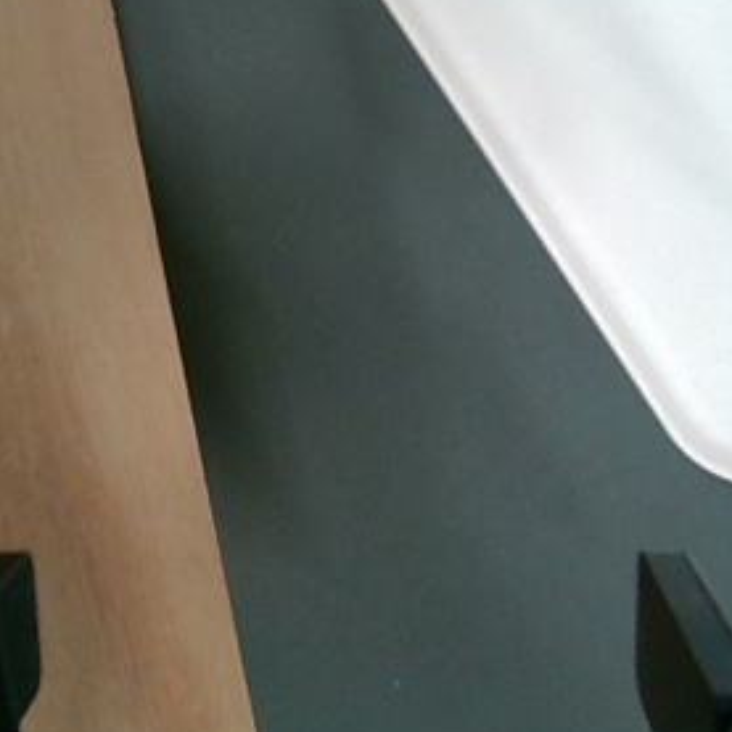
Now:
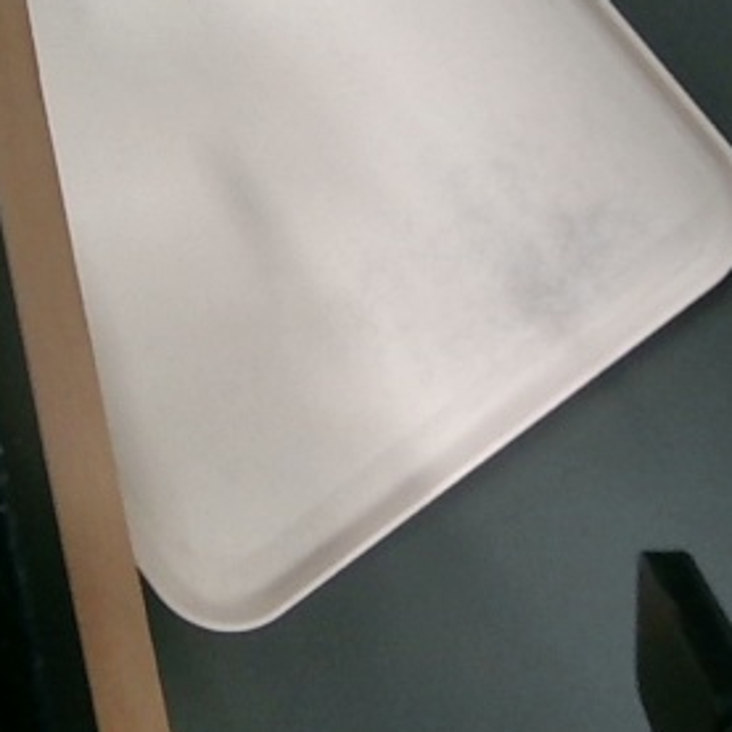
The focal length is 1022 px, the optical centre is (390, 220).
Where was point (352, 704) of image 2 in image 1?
out of view
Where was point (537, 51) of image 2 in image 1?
out of view
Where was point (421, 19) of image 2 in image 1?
out of view
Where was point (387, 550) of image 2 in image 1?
out of view
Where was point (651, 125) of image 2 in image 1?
out of view
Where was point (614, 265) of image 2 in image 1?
out of view
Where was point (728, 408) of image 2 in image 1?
out of view
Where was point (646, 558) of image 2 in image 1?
on the gripper
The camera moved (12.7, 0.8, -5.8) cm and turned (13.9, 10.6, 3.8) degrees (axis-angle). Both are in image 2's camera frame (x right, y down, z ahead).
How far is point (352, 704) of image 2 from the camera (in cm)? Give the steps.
In image 1: out of view, so can't triangulate
Depth by eye: about 38.6 cm
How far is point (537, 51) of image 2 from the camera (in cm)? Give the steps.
In image 1: out of view, so can't triangulate
Depth by eye: about 37.5 cm
